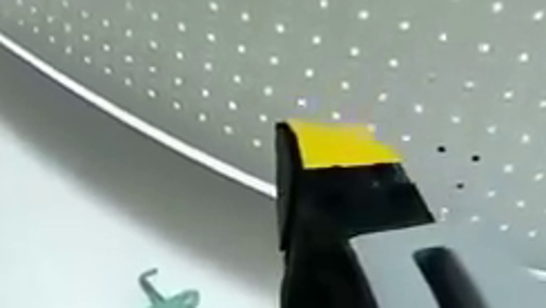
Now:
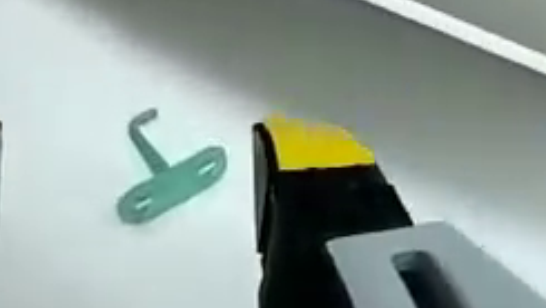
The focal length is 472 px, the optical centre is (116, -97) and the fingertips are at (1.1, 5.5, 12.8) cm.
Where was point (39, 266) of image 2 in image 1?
out of view
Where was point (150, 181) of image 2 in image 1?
out of view
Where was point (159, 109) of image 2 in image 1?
[160, 268]
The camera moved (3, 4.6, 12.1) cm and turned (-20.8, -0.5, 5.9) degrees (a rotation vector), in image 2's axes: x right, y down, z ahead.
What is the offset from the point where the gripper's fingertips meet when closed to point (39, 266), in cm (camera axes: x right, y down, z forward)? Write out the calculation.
Match in image 1: out of view, so can't triangulate
Depth by eye ≈ 13.5 cm
Right of the camera ≈ -2.9 cm
Down from the camera ≈ 13.4 cm
From the fingertips = (right, down, depth) − fingertips = (-2.9, 13.4, 13.5) − (1.1, 5.5, 12.8) = (-4.0, 7.9, 0.7) cm
Is that point where the fingertips would close? no
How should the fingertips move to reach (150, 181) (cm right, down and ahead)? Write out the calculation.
Match in image 1: out of view, so can't triangulate
Depth by eye ≈ 14.3 cm
Right of the camera ≈ 1.2 cm
Down from the camera ≈ 9.6 cm
From the fingertips = (right, down, depth) − fingertips = (1.2, 9.6, 14.3) − (1.1, 5.5, 12.8) = (0.1, 4.1, 1.5) cm
Is that point where the fingertips would close? no
